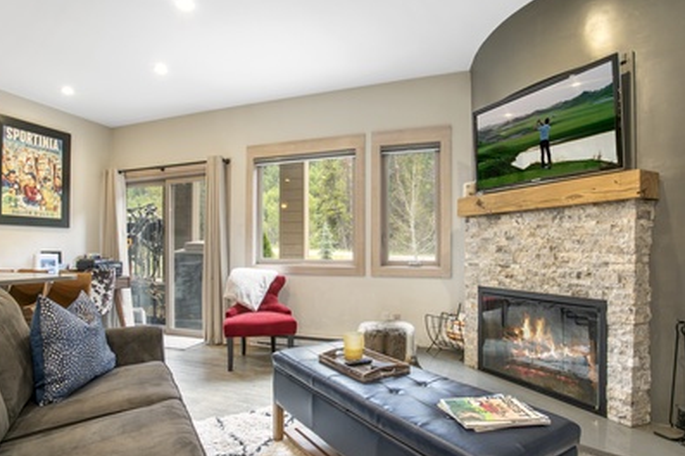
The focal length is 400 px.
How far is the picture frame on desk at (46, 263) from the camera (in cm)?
450.4
